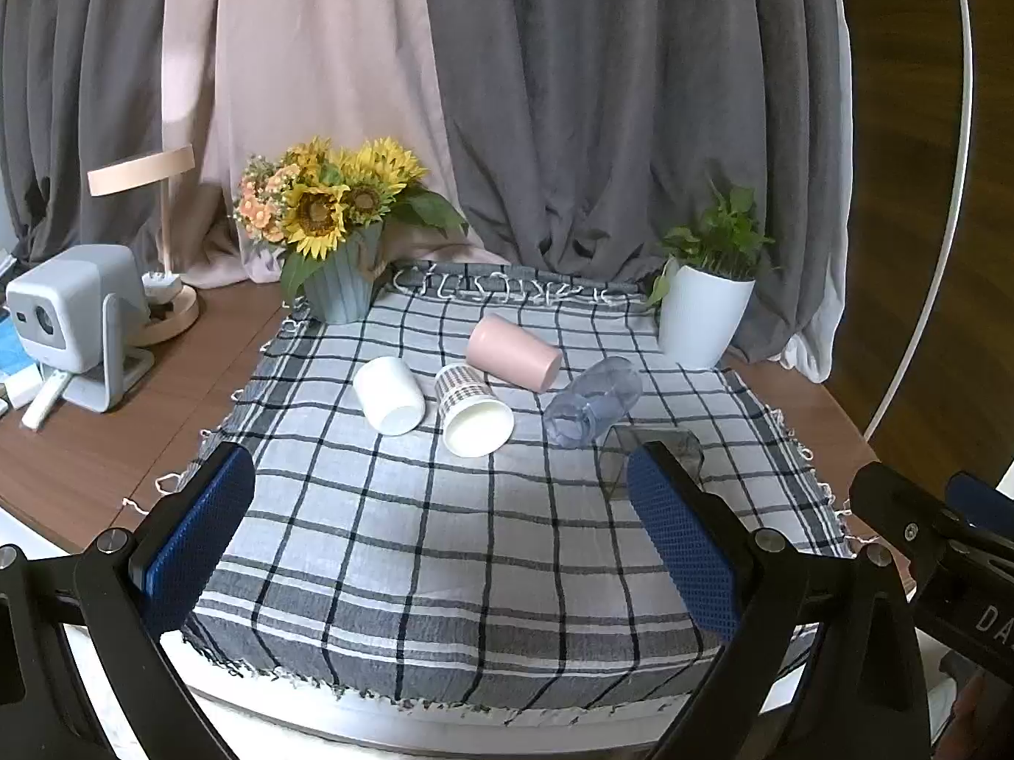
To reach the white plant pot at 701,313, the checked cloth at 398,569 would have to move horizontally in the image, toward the right.
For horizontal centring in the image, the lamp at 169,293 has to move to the right.
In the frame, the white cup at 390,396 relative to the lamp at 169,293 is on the right.
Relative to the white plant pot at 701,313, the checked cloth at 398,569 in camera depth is closer.
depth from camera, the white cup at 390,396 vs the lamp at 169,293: closer
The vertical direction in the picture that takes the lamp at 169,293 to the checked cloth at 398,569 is down.
